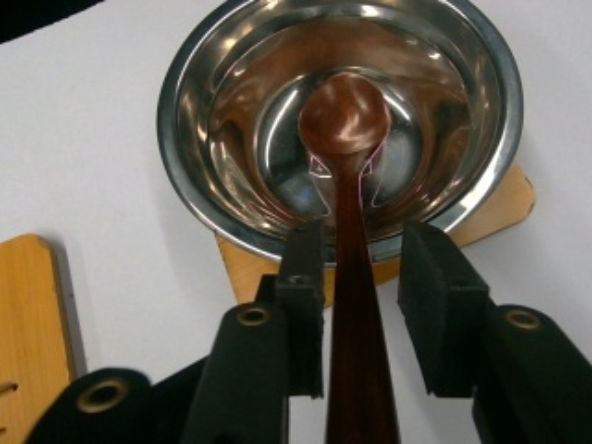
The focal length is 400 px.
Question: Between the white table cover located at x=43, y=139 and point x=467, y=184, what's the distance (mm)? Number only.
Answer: 221

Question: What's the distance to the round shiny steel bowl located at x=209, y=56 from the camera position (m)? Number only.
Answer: 0.17

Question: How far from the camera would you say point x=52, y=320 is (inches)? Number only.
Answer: 7

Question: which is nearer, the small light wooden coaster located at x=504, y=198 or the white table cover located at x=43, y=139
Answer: small light wooden coaster

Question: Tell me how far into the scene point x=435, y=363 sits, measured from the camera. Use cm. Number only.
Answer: 7

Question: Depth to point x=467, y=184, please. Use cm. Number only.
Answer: 13

